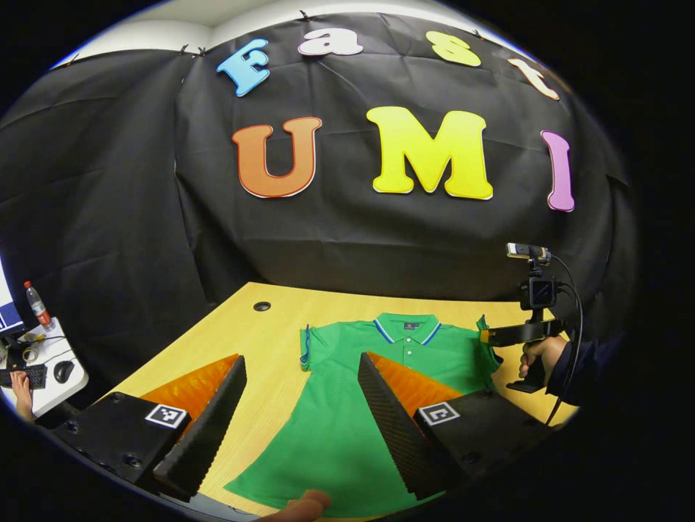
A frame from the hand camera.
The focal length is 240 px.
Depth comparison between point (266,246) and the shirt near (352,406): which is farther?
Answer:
Point (266,246), by depth.
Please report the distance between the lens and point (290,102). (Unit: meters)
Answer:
0.566 meters from the camera.
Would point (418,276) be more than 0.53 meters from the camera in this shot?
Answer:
yes
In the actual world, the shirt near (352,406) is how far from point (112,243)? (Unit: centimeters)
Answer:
It's about 82.1 centimeters.
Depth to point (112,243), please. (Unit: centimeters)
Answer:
43.7 centimeters, roughly.
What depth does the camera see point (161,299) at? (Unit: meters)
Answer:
Depth: 0.623 meters.
